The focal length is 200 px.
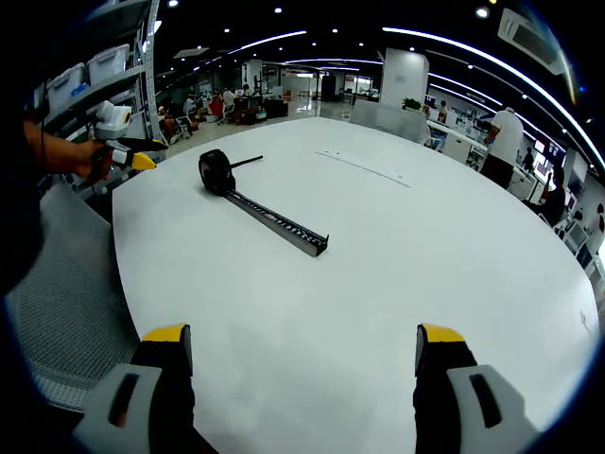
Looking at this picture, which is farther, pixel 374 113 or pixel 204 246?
pixel 374 113

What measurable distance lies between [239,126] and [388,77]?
13.057 ft

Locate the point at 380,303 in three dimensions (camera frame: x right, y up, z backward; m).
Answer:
(0.092, -0.083, -0.219)

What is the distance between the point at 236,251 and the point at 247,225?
0.056m

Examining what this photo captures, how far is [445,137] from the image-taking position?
2043 millimetres

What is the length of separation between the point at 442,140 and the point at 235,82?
5.957m

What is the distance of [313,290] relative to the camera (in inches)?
9.13

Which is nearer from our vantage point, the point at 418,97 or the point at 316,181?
the point at 316,181

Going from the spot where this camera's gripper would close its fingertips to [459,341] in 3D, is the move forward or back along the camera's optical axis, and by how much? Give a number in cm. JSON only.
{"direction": "back", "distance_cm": 5.5}

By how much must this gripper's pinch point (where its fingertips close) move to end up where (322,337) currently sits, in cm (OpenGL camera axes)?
(1.5, -4.6, -6.3)

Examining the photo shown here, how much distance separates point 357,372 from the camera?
15.8 centimetres

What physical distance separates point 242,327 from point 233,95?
17.696ft

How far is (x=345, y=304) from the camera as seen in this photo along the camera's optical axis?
0.717ft

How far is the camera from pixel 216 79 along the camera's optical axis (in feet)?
14.226

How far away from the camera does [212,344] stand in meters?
0.172

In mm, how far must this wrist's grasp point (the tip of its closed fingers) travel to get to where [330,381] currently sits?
86

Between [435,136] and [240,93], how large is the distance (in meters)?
4.786

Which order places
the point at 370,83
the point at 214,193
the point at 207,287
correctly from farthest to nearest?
the point at 370,83, the point at 214,193, the point at 207,287

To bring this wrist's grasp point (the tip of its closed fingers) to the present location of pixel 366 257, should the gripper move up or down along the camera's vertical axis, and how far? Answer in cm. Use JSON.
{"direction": "up", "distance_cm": 2.8}

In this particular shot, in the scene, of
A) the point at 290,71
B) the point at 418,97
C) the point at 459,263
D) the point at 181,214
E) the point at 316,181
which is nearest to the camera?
the point at 459,263

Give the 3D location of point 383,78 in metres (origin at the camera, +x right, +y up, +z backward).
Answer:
(2.041, 4.027, -3.702)

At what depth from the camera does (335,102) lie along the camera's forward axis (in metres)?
5.042

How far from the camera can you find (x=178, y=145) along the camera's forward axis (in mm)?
3159

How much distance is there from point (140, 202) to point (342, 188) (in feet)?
1.612

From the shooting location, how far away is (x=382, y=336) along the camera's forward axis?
0.612ft

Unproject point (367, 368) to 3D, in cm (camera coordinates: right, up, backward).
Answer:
(6.3, -13.5, -16.1)

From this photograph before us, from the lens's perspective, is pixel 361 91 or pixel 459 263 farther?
pixel 361 91
